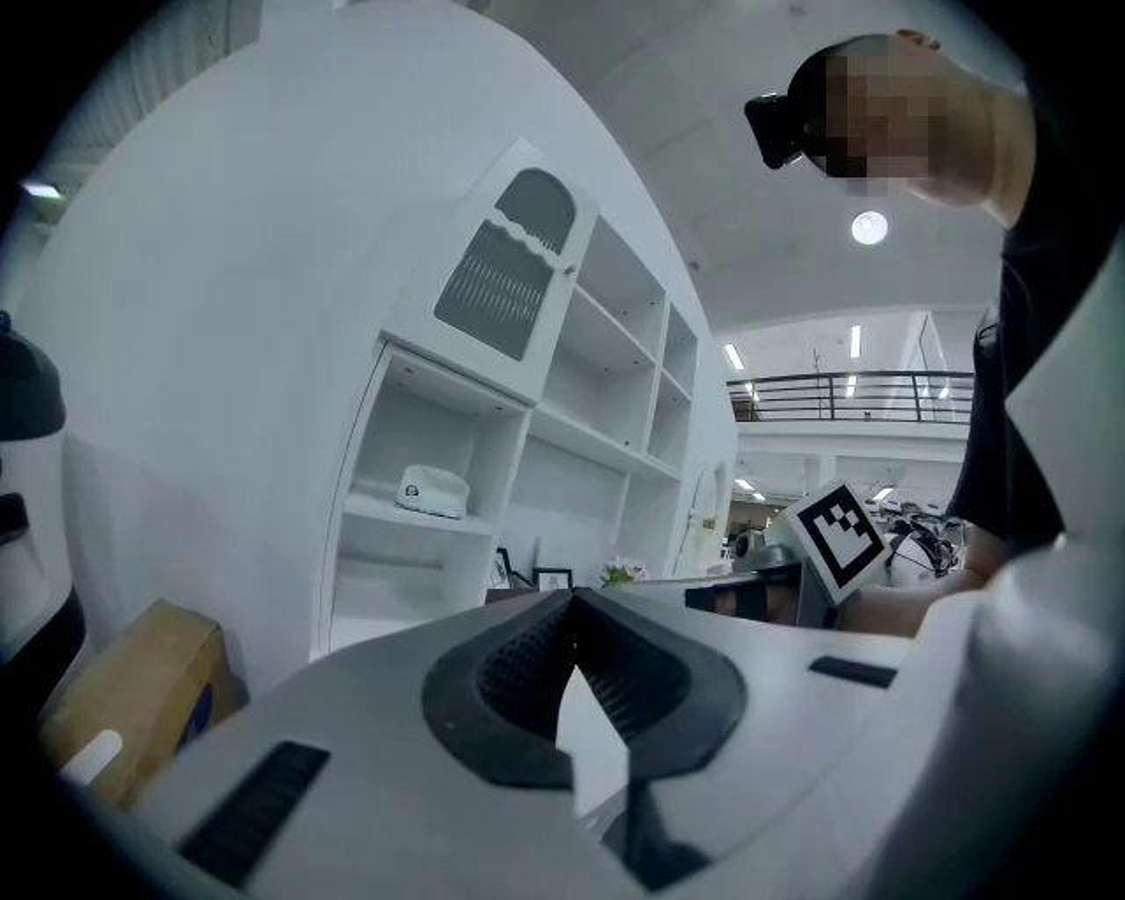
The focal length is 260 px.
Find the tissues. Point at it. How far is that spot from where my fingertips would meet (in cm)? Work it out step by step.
Where the fingertips would meet: at (584, 573), depth ≈ 11.0 cm
Tissues: at (431, 493), depth ≈ 43.1 cm
Forward = object depth - fingertip depth = 43.1 - 11.0 = 32.1 cm
Right of the fingertips ≈ -24.3 cm
Down from the fingertips ≈ 1.9 cm
Straight-line distance = √(forward² + right² + down²) = √(32.1² + (-24.3)² + 1.9²) = 40.3 cm
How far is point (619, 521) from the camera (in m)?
1.100
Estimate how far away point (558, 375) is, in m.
0.850
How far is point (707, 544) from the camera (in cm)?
161.8
